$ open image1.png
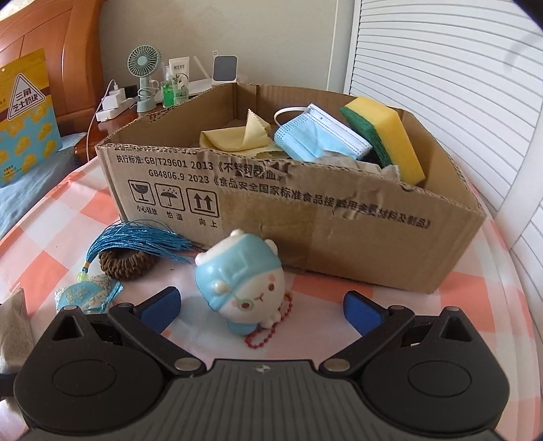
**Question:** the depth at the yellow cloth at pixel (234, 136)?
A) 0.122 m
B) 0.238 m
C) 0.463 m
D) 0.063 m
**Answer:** B) 0.238 m

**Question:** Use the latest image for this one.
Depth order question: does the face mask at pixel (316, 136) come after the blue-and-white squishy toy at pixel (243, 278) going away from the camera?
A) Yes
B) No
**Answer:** A) Yes

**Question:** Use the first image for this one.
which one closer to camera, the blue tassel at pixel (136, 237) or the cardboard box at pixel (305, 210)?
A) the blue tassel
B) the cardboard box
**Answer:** B) the cardboard box

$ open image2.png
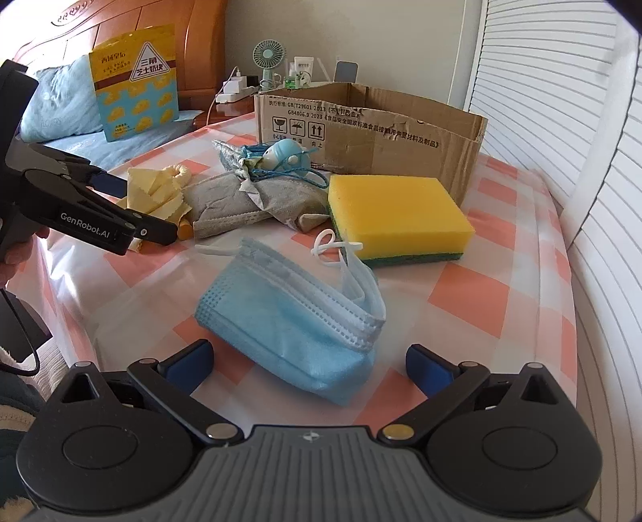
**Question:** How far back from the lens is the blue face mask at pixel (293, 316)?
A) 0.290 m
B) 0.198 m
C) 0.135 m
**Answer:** C) 0.135 m

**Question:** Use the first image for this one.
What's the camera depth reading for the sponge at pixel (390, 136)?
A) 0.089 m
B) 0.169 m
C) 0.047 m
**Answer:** B) 0.169 m

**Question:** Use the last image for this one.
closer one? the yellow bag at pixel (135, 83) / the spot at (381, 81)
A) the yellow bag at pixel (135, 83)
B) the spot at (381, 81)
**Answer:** A) the yellow bag at pixel (135, 83)

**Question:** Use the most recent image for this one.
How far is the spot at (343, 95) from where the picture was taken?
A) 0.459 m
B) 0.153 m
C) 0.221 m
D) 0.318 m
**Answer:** A) 0.459 m

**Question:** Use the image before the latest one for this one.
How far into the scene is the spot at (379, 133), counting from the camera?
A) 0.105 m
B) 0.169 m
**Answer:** B) 0.169 m

